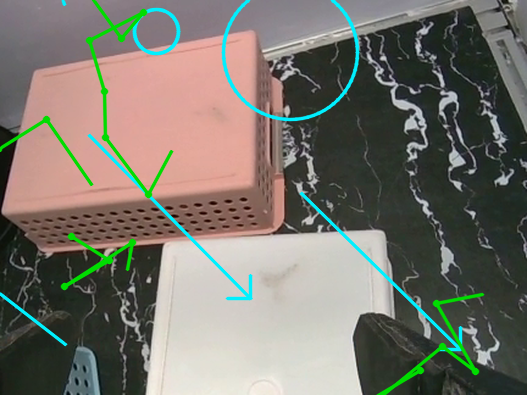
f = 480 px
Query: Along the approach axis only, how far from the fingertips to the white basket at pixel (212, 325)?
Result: 0.13m
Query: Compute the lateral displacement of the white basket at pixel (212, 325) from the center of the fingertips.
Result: 0.01m to the left
